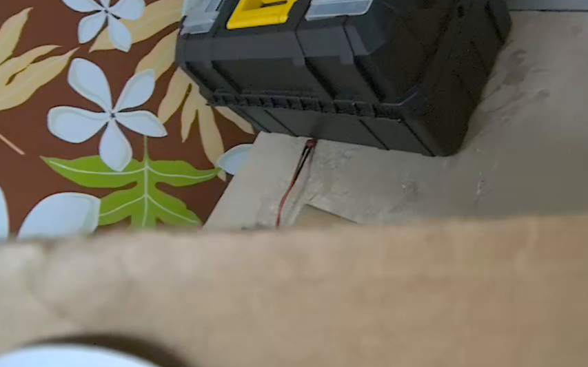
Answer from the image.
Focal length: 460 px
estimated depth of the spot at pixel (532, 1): 54.0 cm
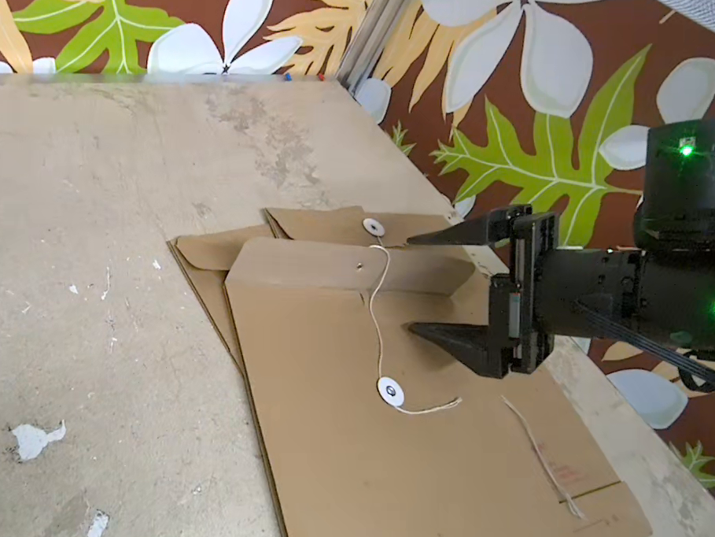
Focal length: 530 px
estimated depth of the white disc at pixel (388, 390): 43.6 cm
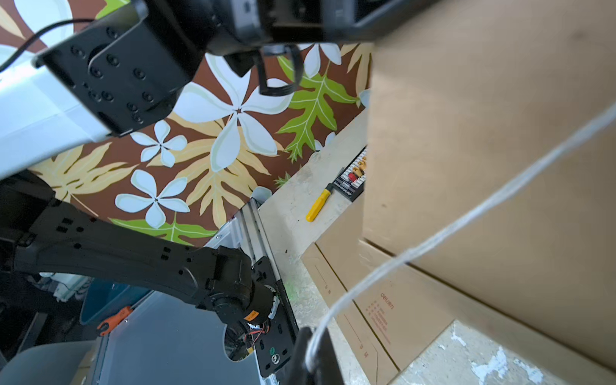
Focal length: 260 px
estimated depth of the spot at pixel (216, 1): 13.4 cm
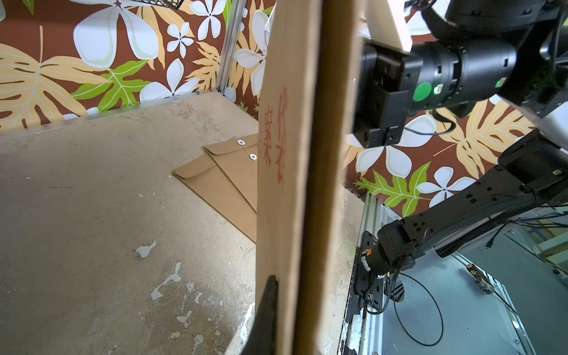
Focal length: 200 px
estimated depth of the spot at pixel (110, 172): 40.4 cm
